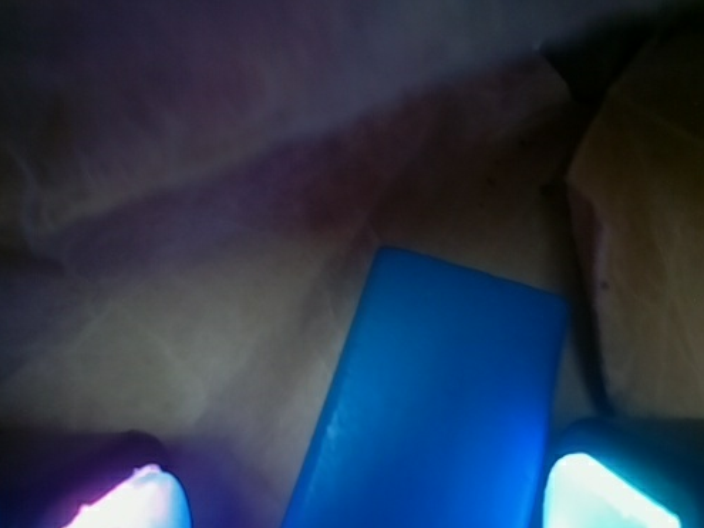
Estimate depth: pixel (454, 444). Answer in cm. Tell me briefly. -> Estimated at 5.9cm.
In this picture, how far from the camera is the brown paper bag at (204, 310) (cm)? Tell me briefly. -> 7.2cm.
distance from the brown paper bag at (204, 310) to the blue block at (416, 451) (cm)? Tell me briefly. -> roughly 3.8cm
Of the two, pixel (433, 107) and the blue block at (416, 451), which one is farther back? Tell me briefly. -> Pixel (433, 107).
how far apart pixel (433, 107) and pixel (602, 32)
Answer in cm. Tell me briefly. -> 3.4cm
